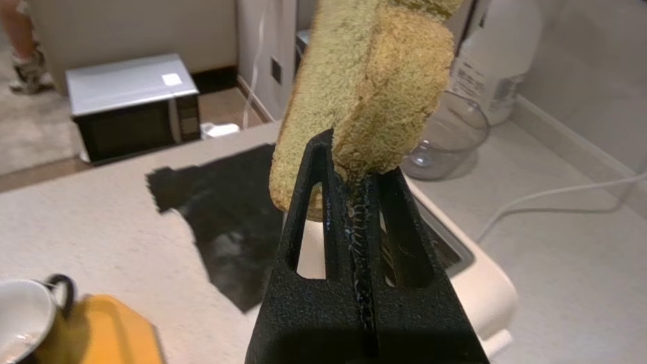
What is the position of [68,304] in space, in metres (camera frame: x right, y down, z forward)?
(-0.266, 0.127, 0.458)

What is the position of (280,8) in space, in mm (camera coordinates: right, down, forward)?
(-161, -628, 1607)

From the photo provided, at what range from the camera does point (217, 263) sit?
563 millimetres

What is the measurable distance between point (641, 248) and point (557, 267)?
0.14m

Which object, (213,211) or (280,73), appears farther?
(280,73)

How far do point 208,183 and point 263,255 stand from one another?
6.10 inches

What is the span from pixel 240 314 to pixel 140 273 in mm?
135

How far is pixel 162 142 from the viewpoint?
1807mm

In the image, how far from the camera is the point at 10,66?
216.6cm

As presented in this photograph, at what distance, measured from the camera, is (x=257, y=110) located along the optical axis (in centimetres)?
211.7

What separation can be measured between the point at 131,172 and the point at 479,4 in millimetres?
678

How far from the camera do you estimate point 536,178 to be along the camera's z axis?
732mm

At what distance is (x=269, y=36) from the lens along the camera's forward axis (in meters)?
1.75

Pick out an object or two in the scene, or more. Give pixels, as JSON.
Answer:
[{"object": "bread", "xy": [373, 64]}]

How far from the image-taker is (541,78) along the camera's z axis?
78.4 cm

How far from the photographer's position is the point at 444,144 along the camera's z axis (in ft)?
2.30

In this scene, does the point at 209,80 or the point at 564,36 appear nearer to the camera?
the point at 564,36

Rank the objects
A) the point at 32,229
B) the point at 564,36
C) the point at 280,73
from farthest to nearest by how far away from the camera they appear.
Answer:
the point at 280,73 → the point at 564,36 → the point at 32,229
